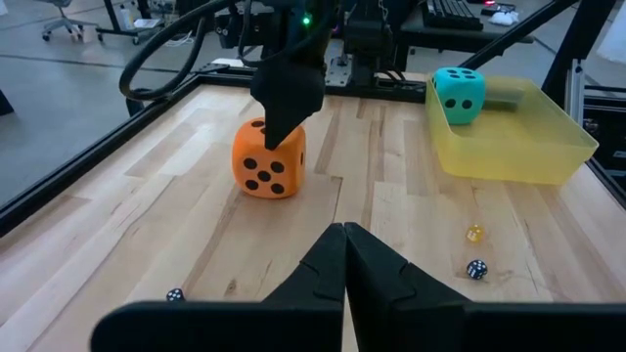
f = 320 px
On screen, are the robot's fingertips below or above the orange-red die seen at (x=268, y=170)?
below
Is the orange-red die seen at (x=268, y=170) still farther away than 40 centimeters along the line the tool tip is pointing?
no
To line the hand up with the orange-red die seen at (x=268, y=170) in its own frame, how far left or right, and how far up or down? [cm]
left: 6.7 centimeters and down: 6.4 centimeters
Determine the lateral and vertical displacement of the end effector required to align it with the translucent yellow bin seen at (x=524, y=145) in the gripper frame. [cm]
right: 25.8 centimeters and down: 4.2 centimeters
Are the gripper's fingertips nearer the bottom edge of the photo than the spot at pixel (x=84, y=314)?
no
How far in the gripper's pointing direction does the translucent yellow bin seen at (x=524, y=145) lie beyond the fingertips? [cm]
around 29.9 centimeters
